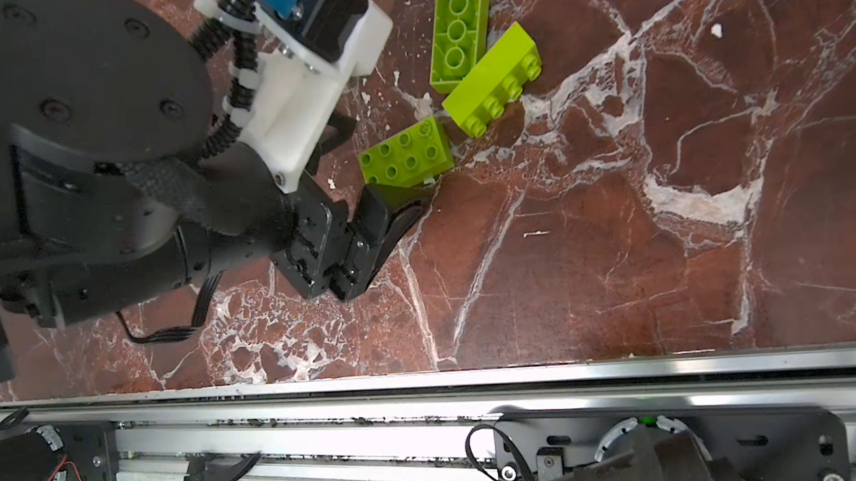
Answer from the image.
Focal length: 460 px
Tell me the width of the green lego seen at (x=508, y=65) in the real world.

~33 millimetres

